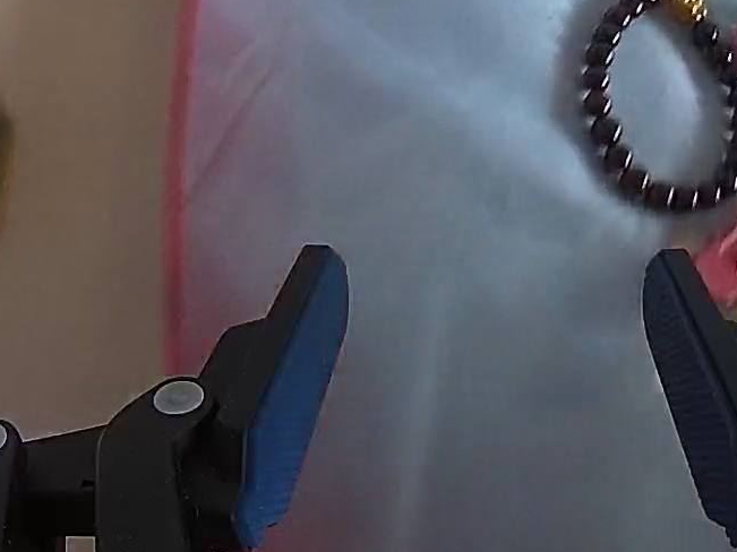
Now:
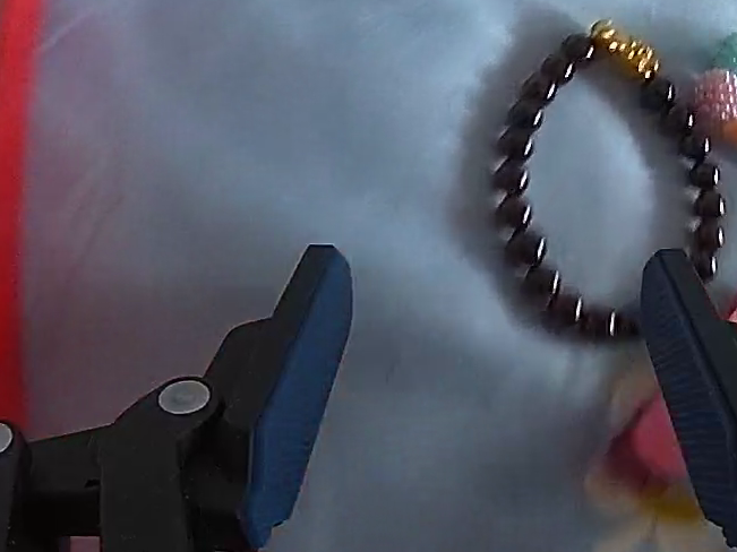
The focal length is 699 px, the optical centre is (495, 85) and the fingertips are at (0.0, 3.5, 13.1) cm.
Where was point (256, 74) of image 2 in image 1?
out of view
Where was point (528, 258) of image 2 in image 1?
[606, 140]
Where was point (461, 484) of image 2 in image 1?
[552, 308]
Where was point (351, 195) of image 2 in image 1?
[472, 77]
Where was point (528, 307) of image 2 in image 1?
[606, 176]
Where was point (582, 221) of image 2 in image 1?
[648, 118]
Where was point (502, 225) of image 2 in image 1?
[586, 114]
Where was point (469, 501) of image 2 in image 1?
[558, 323]
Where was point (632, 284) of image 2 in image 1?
[684, 170]
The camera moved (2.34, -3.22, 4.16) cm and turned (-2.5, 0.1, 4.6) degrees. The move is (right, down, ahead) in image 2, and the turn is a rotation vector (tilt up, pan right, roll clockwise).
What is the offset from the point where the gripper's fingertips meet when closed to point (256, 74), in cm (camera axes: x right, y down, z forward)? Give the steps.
In image 1: out of view, so can't triangulate
Depth ≈ 15.0 cm
Right of the camera ≈ -5.3 cm
Down from the camera ≈ -0.3 cm
From the fingertips = (right, down, depth) − fingertips = (-5.3, -0.3, 15.0) − (0.0, 3.5, 13.1) = (-5.3, -3.8, 1.9) cm
Is that point where the fingertips would close? no
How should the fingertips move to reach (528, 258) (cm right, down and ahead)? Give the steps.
In image 1: (606, 140)
Lens distortion: small
Corrected for the turn = (606, 140) rotated by (2.5, -0.1, -4.6) degrees = (607, 100)
Parallax in y = 100 − 258 = -158 px
Pixels from centre = 100 − 85 = 15 px
Depth = (focal length × move down − pixels from centre × move ahead) / parallax = (699 × (-3.22) − 15 × 4.16) / (-158) = (-2250.78 − 62.4) / (-158) = -2313.18 / (-158) = 14.6 cm
Right of the camera = (x − centre x) × depth / focal length = (528 − 495) × 14.6 / 699 = 0.7 cm
Down from the camera = (y − centre y) × depth / focal length = (258 − 85) × 14.6 / 699 = 3.6 cm
From the fingertips = (right, down, depth) − fingertips = (0.7, 3.6, 14.6) − (0.0, 3.5, 13.1) = (0.7, 0.1, 1.5) cm
Is that point where the fingertips would close? maybe
